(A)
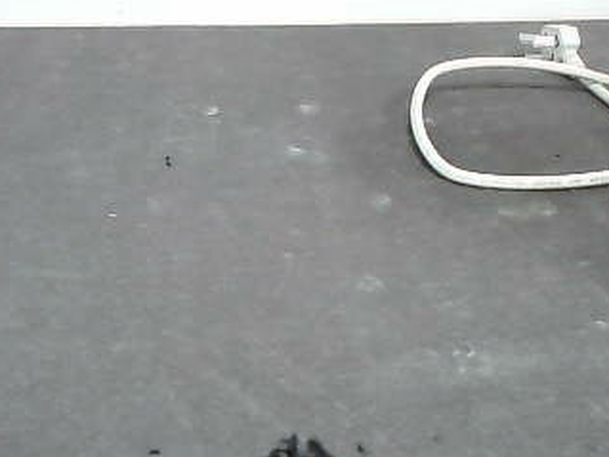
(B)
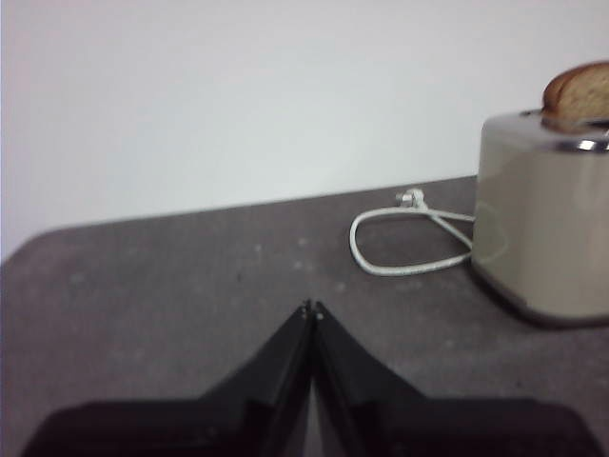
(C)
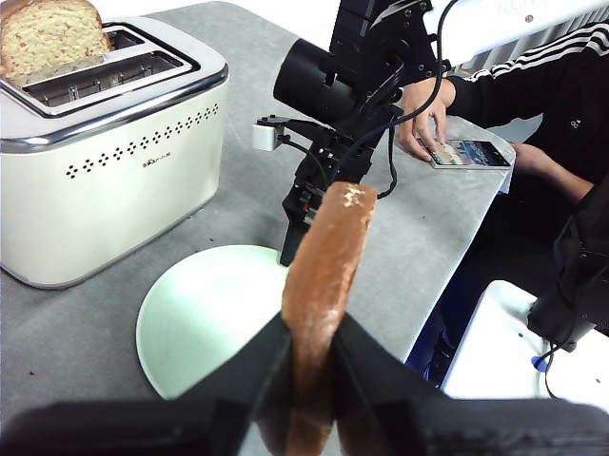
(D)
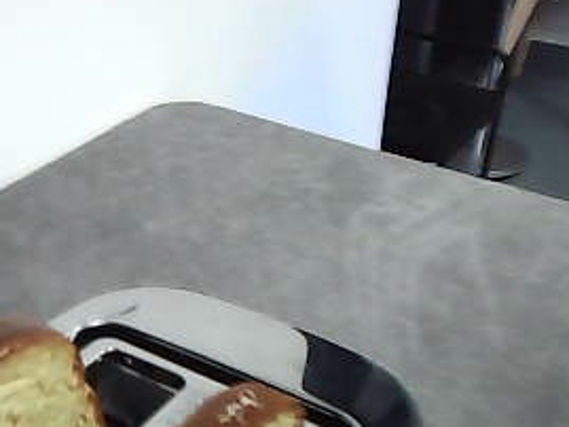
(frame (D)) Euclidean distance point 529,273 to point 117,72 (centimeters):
45.9
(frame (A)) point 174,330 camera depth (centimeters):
36.3
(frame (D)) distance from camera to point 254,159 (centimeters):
95.3
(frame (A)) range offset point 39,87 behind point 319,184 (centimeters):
12.3
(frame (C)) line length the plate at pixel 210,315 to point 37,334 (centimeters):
15.1
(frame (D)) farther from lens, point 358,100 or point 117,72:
point 358,100
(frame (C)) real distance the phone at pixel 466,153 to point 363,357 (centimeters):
77.3
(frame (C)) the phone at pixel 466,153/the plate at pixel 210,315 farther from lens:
phone
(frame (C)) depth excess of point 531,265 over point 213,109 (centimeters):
50.1
